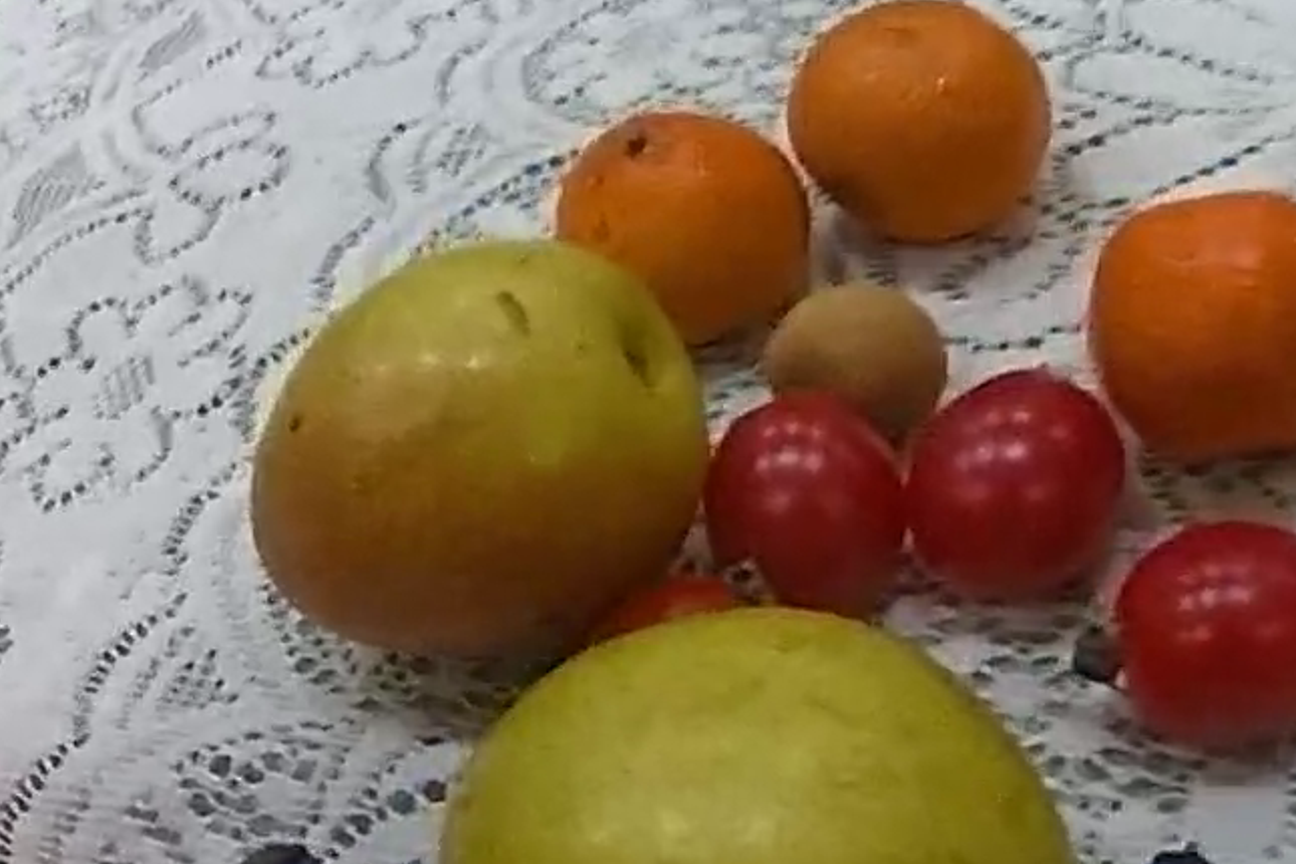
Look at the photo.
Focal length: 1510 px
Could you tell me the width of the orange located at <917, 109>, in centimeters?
4.6 cm
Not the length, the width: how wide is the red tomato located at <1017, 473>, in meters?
0.031 m
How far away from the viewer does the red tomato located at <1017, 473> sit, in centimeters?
20.5 cm
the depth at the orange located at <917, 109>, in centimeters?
24.9 cm
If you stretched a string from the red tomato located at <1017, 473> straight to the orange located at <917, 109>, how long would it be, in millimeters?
77 mm
